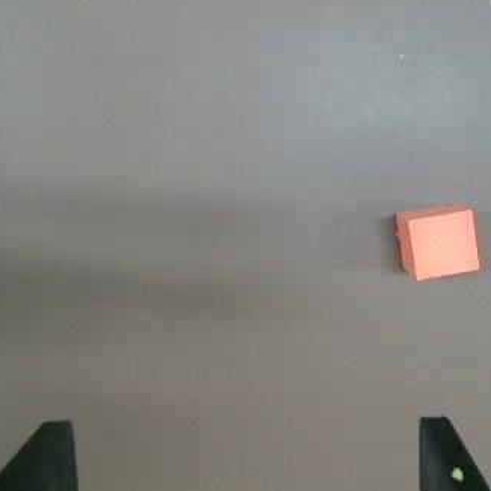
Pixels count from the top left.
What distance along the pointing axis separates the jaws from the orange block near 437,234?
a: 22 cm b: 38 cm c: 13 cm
b
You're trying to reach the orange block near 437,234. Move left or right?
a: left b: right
b
